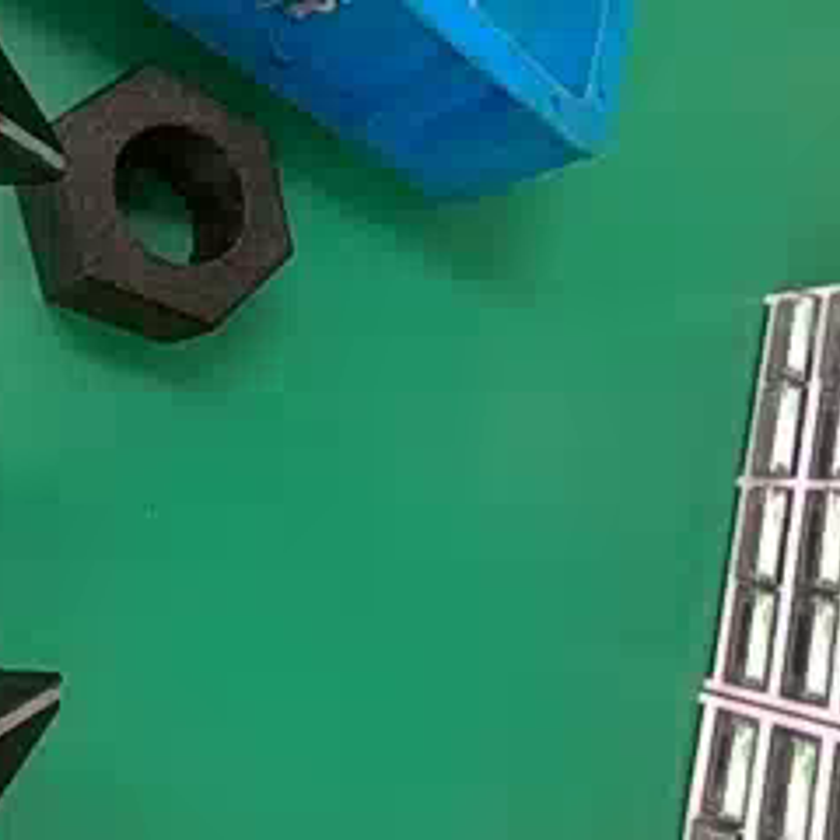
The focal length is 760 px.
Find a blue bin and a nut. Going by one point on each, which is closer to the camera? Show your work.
Blue bin: pixel (467, 85), depth ≈ 31.2 cm
Nut: pixel (148, 124), depth ≈ 26.4 cm
Compare the depths: 26.4 < 31.2
Closer: nut
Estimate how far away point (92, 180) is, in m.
0.252
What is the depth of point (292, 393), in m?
0.356
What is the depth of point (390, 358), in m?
0.392
